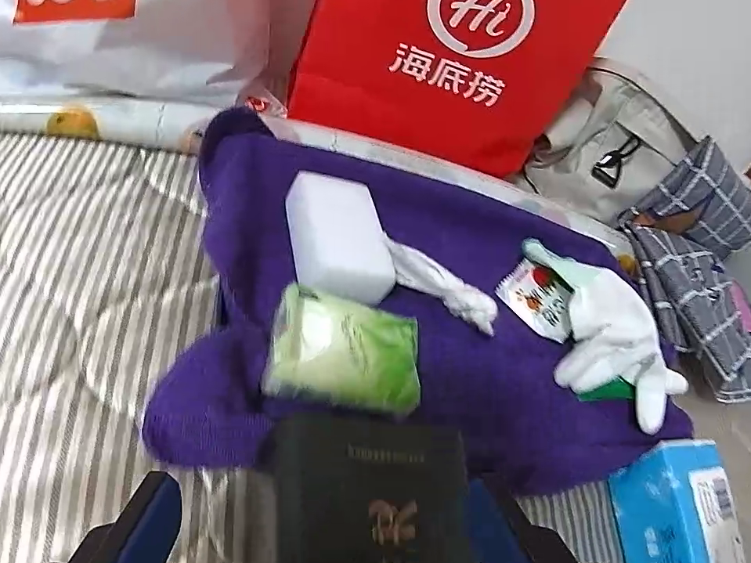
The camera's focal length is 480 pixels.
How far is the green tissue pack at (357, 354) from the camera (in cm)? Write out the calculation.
Physical span ≈ 7.3 cm
Edge pixels: (271, 337), (415, 366)
Span in the image = √((415 − 271)² + (366 − 337)²) = 147 px
Depth = focal length × physical span ÷ span in the image = 480 × 7.3 ÷ 147 = 23.8 cm
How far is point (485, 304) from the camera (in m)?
0.285
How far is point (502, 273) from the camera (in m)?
0.349
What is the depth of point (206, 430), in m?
0.188
